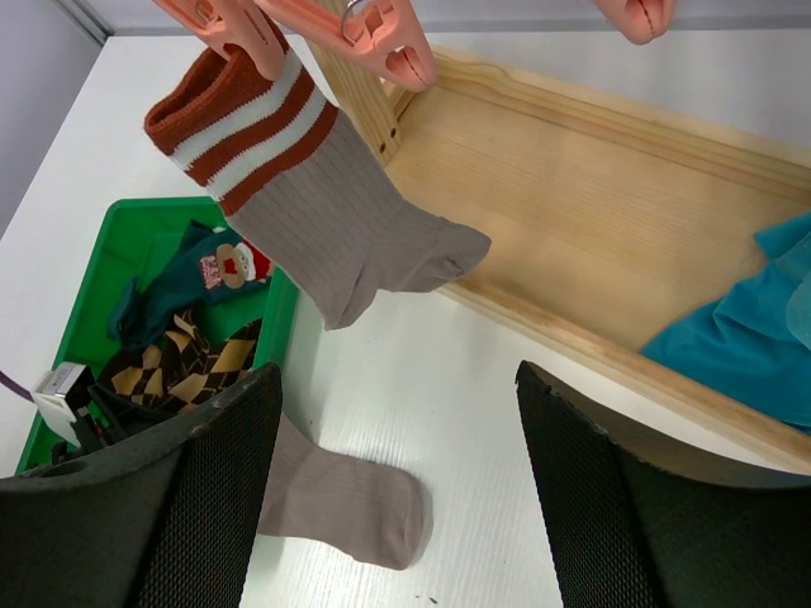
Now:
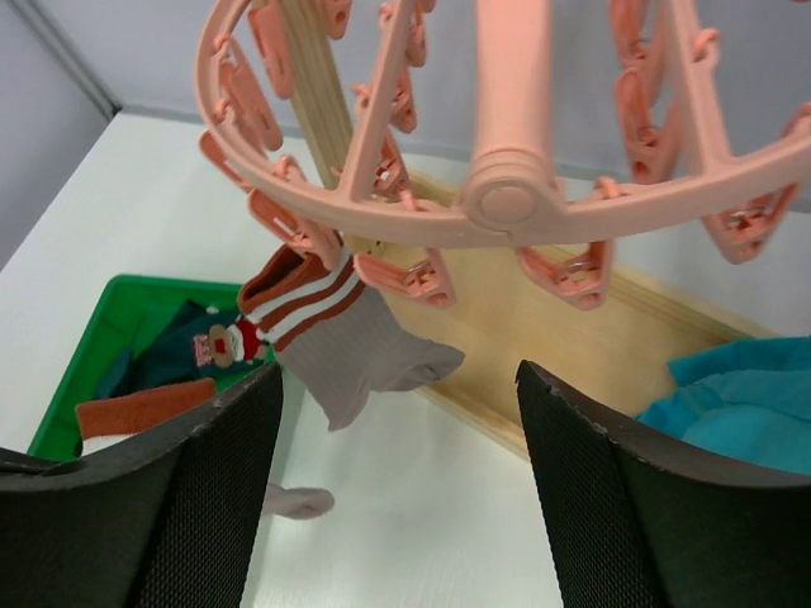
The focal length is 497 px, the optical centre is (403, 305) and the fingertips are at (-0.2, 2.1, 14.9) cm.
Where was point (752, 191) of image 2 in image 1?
out of view
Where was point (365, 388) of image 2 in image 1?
[366, 279]
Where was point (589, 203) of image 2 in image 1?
out of view
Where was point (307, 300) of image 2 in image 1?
[253, 138]
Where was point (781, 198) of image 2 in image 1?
out of view
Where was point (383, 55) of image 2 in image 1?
out of view
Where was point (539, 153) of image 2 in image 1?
out of view
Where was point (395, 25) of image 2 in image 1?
out of view
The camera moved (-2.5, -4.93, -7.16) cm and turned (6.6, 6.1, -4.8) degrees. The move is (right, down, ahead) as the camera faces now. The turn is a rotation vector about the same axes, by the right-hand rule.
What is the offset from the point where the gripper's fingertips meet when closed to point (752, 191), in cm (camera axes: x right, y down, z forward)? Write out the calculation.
Same point in image 1: out of view, so can't triangulate
Estimated depth: about 14.0 cm
Right of the camera: about 10.0 cm
Down from the camera: about -3.2 cm
Offset = (right, down, depth) - fingertips = (10.0, -3.2, 14.0) - (-0.2, 2.1, 14.9) = (10.2, -5.3, -0.9) cm
Between the fingers? no
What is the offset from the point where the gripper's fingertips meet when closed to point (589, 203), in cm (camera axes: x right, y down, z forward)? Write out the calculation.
Same point in image 1: out of view, so can't triangulate
Estimated depth: about 14.2 cm
Right of the camera = (x - centre x) * depth / focal length = (589 - 403) * 14.2 / 497 = 5.3 cm
Down from the camera = (y - centre y) * depth / focal length = (203 - 305) * 14.2 / 497 = -2.9 cm
Offset = (right, down, depth) - fingertips = (5.3, -2.9, 14.2) - (-0.2, 2.1, 14.9) = (5.5, -5.0, -0.7) cm
Between the fingers? no
